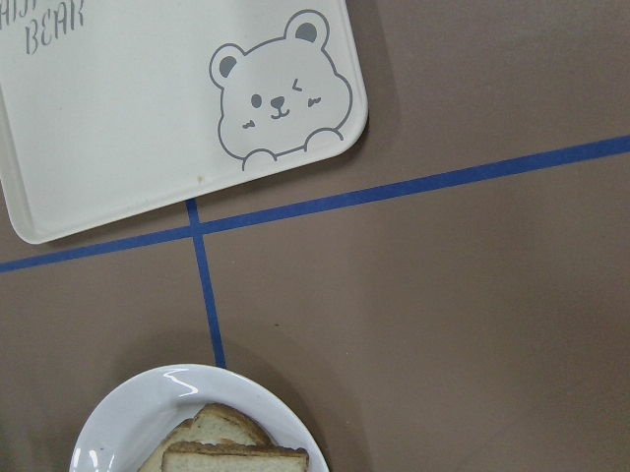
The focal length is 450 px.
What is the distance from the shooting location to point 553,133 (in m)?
0.286

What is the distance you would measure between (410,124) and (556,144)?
3.65 inches

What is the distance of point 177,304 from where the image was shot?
1.317ft

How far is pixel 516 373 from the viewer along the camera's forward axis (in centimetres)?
30.7

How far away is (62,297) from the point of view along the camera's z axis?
45.1 centimetres

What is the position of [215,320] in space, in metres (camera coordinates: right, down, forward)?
(-0.086, 0.073, 0.389)

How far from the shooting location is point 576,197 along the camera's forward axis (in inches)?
11.21

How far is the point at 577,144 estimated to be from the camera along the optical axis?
0.282 metres

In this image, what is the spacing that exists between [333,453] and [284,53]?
1.027ft

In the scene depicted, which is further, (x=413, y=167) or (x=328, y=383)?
(x=328, y=383)

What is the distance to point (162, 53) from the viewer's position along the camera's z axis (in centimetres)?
38.2

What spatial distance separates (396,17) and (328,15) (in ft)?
0.162

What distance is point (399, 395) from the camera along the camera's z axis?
0.337m

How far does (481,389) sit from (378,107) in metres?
0.211

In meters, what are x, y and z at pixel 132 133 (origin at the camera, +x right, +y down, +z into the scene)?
(-0.162, -0.089, 0.401)

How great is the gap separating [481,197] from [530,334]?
0.317 ft

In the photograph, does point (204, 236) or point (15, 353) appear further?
point (15, 353)

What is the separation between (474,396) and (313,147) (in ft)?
0.697

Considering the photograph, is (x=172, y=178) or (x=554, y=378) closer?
(x=554, y=378)

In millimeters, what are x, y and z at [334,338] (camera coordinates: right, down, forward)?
(14, 81, 351)

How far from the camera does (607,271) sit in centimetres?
28.2

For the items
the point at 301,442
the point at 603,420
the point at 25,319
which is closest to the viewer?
the point at 603,420

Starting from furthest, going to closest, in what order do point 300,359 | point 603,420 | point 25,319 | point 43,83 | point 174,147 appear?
point 25,319, point 43,83, point 174,147, point 300,359, point 603,420
